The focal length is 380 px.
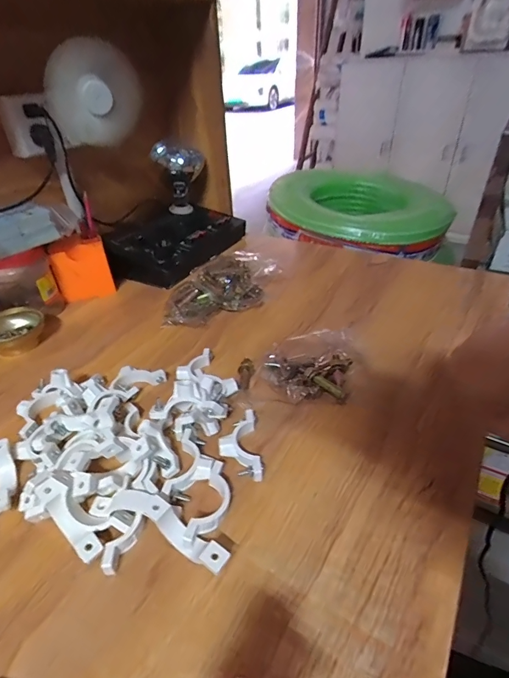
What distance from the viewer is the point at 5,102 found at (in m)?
0.60

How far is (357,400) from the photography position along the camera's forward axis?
48.8cm

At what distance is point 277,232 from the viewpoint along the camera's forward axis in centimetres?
106.5

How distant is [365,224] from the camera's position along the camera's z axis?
3.133 ft

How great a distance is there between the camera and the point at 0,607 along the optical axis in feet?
0.99

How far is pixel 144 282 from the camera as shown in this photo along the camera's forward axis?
76.2 cm

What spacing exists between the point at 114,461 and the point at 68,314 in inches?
14.87

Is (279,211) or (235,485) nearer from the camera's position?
(235,485)

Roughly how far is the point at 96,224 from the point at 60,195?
99 millimetres

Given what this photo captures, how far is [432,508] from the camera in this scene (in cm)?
36.4

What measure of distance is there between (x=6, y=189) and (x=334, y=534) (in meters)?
0.71

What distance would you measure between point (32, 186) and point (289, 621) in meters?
0.72

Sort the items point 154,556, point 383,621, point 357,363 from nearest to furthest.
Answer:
point 383,621, point 154,556, point 357,363

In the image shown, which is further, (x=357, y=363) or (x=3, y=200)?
(x=3, y=200)

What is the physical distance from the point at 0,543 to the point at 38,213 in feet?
1.62

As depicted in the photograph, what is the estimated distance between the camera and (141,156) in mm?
880

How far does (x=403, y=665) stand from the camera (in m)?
0.27

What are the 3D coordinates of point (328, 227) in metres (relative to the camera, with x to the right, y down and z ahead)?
(0.181, -0.275, 0.960)

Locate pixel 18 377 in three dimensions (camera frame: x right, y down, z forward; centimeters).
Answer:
(-35.2, 5.8, 55.5)

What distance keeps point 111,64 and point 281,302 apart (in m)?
0.43

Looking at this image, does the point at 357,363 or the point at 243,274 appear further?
the point at 243,274

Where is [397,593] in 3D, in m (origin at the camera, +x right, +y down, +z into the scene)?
(0.116, 0.207, 0.304)

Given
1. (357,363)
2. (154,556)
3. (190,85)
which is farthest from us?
(190,85)
